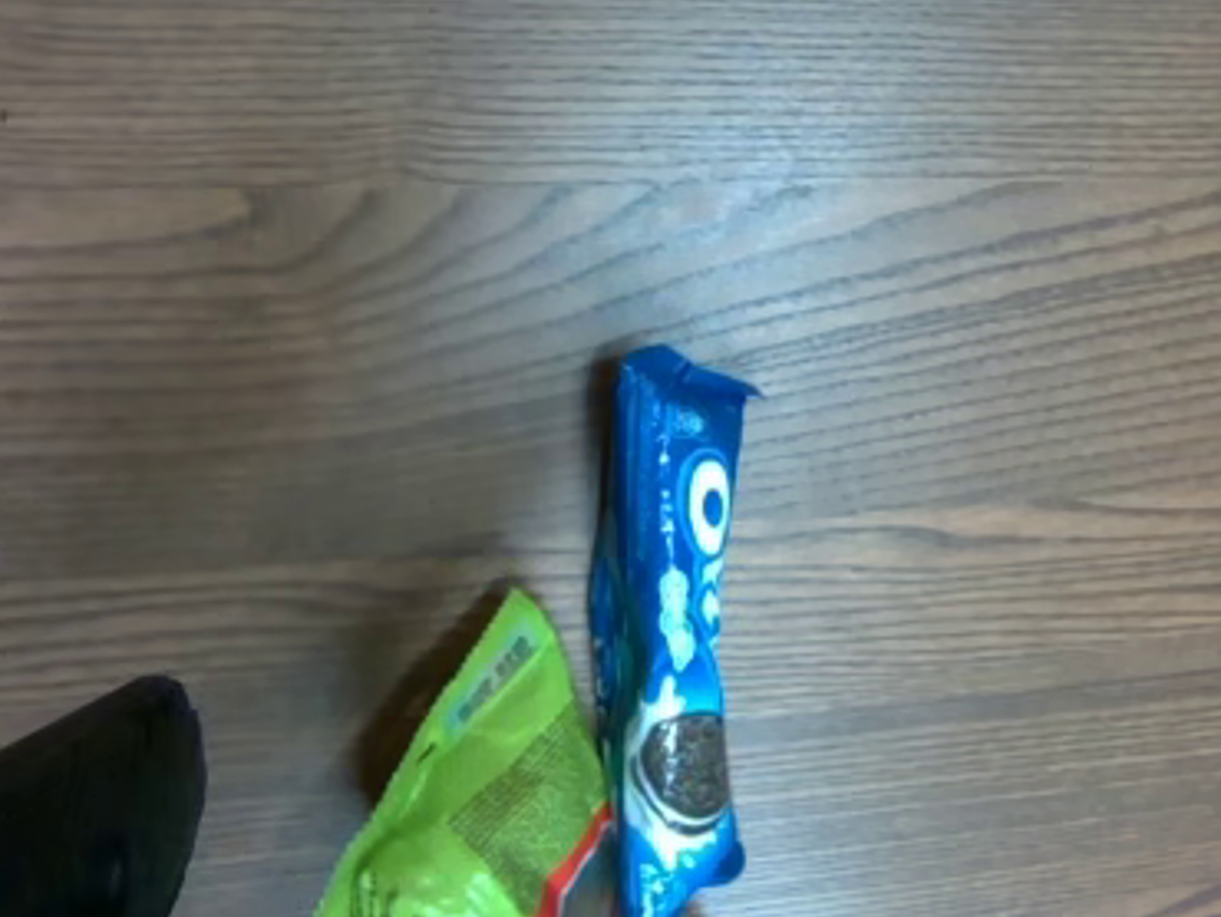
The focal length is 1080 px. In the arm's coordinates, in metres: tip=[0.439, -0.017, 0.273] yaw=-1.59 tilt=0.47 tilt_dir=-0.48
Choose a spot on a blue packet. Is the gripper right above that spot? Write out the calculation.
Blue packet: pixel (674, 404)
Where the gripper would land: (572, 428)
Gap right in the picture ≈ 0.029 m
Gap up in the picture ≈ 0.012 m
Picture right, in the arm's axes = (cos(yaw), sin(yaw)) = (cos(-1.59), sin(-1.59)) = (-0.019, -1.000)
Picture up, in the arm's axes = (-sin(yaw), cos(yaw)) = (1.000, -0.019)
Move = gap right * picture right + gap up * picture up = 0.029 * (-0.019, -1.000) + 0.012 * (1.000, -0.019) = (0.011, -0.029) m
New position = tip + move = (0.439, -0.017) + (0.011, -0.029) = (0.450, -0.046) m
Length of the move = sqrt(0.011^2 + (-0.029)^2) = 0.031 m
Lined up (within 0.02 m)? 0.031 >= 0.02, so no
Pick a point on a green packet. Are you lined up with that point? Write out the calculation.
Green packet: pixel (470, 875)
Where the gripper would land: (572, 428)
Gap right in the picture ≈ -0.032 m
Gap up in the picture ≈ -0.120 m
Picture right, in the arm's axes = (cos(yaw), sin(yaw)) = (cos(-1.59), sin(-1.59)) = (-0.019, -1.000)
Picture up, in the arm's axes = (-sin(yaw), cos(yaw)) = (1.000, -0.019)
Move = gap right * picture right + gap up * picture up = -0.032 * (-0.019, -1.000) + (-0.120) * (1.000, -0.019) = (-0.119, 0.034) m
New position = tip + move = (0.439, -0.017) + (-0.119, 0.034) = (0.320, 0.017) m
Length of the move = sqrt((-0.119)^2 + 0.034^2) = 0.124 m
Lined up (within 0.02 m)? 0.124 >= 0.02, so no
